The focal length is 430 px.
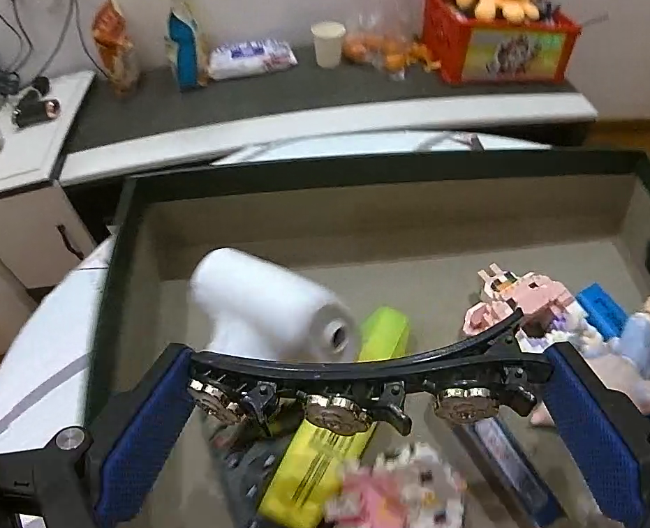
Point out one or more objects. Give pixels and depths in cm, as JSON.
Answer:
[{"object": "blue dress", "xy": [649, 347], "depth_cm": 14.6}, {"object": "black hair clip", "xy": [369, 379], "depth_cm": 9.6}, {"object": "round nozzle", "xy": [273, 312], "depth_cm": 14.0}, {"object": "long blue-edged pack", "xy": [508, 463], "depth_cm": 14.3}, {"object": "large dark-rimmed box", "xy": [376, 213], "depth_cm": 21.2}, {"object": "yellow-green highlighter", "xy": [327, 457], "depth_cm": 14.4}]

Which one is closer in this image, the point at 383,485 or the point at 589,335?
the point at 383,485

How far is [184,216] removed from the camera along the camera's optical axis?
0.205m

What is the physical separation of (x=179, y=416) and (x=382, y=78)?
0.900 meters

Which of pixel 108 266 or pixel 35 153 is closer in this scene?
pixel 108 266

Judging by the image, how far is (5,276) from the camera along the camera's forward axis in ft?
2.861

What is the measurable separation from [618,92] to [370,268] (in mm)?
1555

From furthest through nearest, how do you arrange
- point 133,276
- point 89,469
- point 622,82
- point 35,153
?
point 622,82, point 35,153, point 133,276, point 89,469

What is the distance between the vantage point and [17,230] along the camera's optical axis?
78.2 centimetres

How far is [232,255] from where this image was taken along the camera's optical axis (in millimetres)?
162

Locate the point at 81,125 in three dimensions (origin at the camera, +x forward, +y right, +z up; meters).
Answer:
(0.813, -0.550, 0.291)

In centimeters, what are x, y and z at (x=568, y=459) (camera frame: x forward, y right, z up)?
(15.7, 10.6, -9.2)

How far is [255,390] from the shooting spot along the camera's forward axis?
97 millimetres

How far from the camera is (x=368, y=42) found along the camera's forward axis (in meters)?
0.868

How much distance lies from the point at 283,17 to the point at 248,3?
0.299 feet

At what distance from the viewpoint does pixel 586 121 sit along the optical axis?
0.820 meters

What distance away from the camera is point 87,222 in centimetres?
83.5

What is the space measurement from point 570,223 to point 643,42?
1418mm
